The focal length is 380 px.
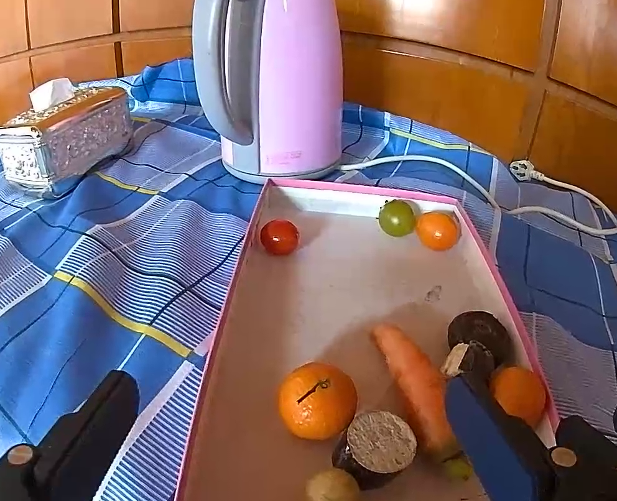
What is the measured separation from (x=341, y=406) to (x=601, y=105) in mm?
560

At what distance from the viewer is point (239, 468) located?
0.163m

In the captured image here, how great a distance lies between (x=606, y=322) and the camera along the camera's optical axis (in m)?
0.282

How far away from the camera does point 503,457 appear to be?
71mm

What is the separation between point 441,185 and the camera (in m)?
0.409

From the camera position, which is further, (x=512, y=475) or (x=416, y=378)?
(x=416, y=378)

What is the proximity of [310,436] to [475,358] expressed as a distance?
0.329ft

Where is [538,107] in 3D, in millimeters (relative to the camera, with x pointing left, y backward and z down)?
(-339, -460, -212)

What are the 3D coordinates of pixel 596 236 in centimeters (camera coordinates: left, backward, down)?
(-37.7, -39.7, -2.2)

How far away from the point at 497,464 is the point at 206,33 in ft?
1.106

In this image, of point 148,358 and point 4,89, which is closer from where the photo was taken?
point 148,358

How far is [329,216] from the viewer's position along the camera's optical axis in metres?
0.361

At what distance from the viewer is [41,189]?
38.4 centimetres

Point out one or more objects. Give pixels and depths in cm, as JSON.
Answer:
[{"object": "small orange fruit", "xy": [437, 229], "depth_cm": 32.0}, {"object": "red tomato", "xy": [278, 237], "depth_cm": 29.7}, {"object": "silver tissue box", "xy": [64, 138], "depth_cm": 37.3}, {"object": "kiwi", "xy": [329, 496], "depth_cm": 13.8}, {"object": "green fruit", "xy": [397, 217], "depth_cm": 33.0}, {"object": "carrot", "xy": [412, 385], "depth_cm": 18.9}]

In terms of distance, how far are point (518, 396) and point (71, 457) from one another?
0.201 metres

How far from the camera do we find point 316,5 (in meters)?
0.324

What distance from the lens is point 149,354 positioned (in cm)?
21.4

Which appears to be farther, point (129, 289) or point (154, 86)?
point (154, 86)
